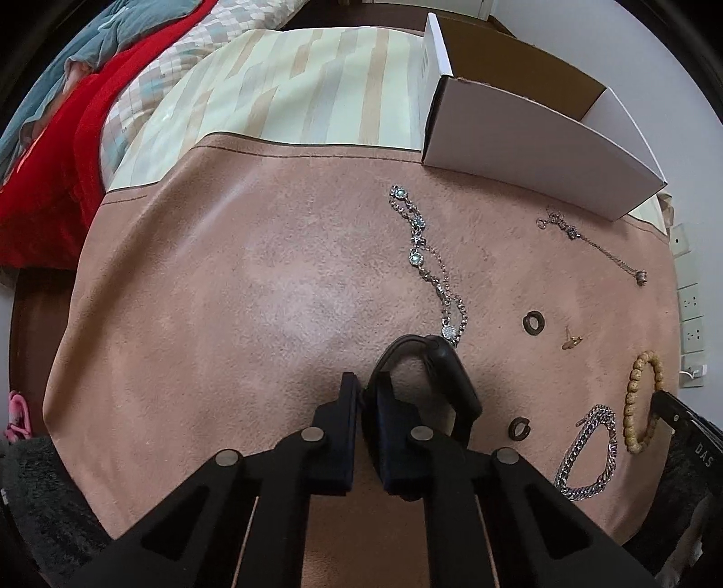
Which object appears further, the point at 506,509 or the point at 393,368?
the point at 393,368

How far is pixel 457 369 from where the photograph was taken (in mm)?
101

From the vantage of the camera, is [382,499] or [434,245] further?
[434,245]

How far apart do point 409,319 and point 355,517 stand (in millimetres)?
108

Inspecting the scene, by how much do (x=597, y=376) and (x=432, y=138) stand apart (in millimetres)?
182

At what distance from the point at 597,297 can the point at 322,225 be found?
0.187 meters

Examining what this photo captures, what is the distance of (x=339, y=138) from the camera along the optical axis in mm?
160

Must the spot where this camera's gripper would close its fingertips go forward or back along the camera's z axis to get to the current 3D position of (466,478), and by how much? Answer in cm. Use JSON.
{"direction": "back", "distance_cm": 7.6}

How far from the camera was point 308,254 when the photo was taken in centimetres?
14.2

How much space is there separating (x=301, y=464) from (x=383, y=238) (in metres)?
0.116

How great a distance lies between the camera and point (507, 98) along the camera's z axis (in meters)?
0.091

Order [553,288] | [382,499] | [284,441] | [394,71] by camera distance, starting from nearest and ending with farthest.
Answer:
[284,441], [382,499], [553,288], [394,71]

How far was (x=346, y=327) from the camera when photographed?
0.135 meters

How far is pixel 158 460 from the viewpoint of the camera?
115 mm

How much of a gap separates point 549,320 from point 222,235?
7.80 inches

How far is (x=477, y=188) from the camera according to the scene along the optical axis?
154mm

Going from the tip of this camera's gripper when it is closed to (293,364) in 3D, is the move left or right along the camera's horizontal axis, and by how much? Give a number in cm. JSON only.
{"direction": "left", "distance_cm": 3.4}

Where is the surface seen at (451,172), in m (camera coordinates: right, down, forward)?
(0.056, -0.086, 0.156)

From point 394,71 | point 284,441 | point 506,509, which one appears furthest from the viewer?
point 394,71

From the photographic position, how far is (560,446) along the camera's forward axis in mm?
121

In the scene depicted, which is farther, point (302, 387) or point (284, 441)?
point (302, 387)

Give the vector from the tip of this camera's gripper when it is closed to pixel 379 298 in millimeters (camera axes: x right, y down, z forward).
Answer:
(8, -39, 8)

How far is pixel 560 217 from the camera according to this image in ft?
0.500

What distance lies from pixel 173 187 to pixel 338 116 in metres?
0.121

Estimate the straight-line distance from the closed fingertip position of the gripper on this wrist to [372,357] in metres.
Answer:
0.012

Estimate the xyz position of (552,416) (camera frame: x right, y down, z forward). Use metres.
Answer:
(0.110, 0.064, 0.125)

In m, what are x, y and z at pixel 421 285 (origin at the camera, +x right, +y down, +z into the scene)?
(0.030, -0.011, 0.140)
